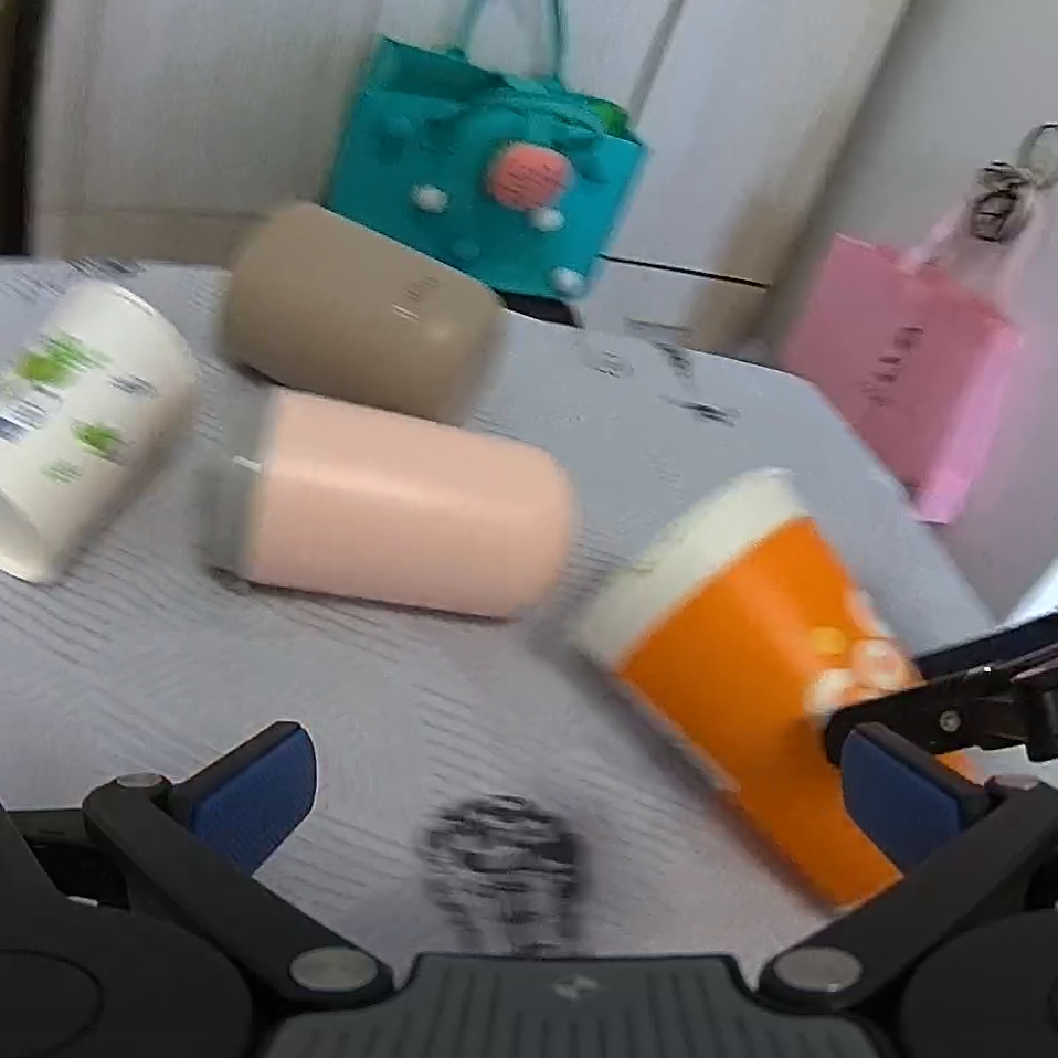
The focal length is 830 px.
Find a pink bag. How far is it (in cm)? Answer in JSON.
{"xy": [903, 376], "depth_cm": 90.3}
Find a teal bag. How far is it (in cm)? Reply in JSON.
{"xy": [484, 144], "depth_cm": 69.3}
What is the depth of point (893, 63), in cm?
99.1
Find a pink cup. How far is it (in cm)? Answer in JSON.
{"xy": [395, 519], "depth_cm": 24.0}
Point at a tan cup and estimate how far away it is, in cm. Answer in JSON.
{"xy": [362, 320], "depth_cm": 29.1}
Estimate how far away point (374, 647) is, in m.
0.257
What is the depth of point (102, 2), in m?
0.597
